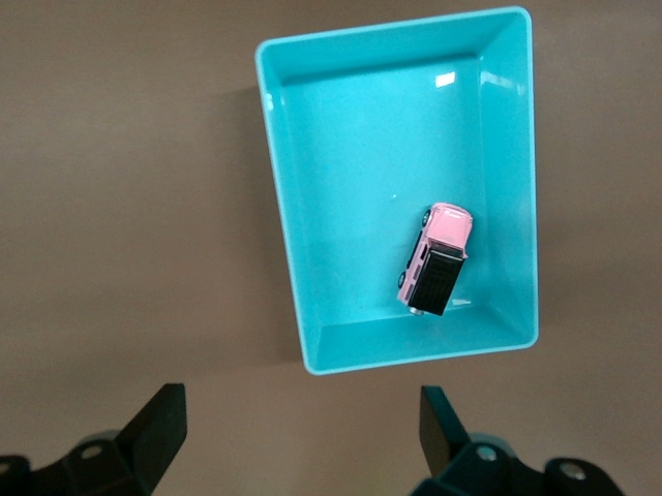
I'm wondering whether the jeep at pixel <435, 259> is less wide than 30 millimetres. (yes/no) no
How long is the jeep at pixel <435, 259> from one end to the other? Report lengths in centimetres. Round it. 13 centimetres or so.
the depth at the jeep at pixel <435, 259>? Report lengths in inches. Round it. 17 inches from the camera.
